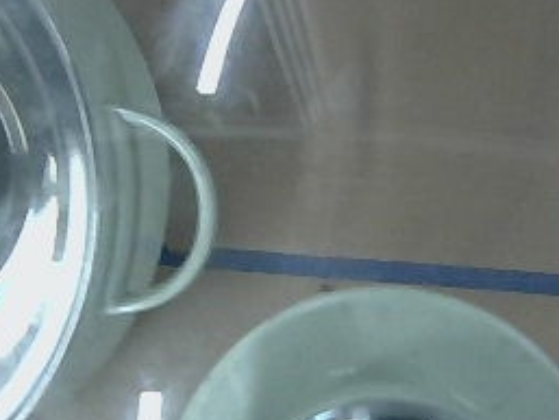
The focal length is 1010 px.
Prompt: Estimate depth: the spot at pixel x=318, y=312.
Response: 161 millimeters

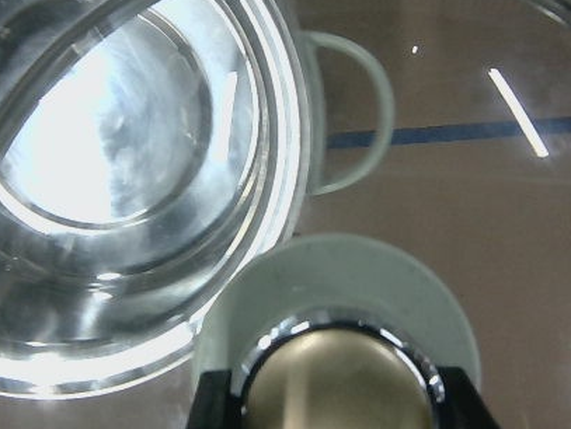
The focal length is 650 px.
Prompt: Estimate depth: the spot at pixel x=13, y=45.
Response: 357 millimeters

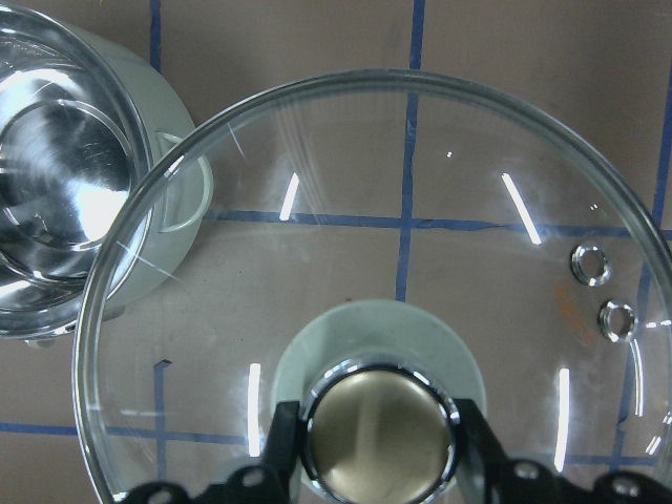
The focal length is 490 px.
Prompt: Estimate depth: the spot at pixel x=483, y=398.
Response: 158 millimeters

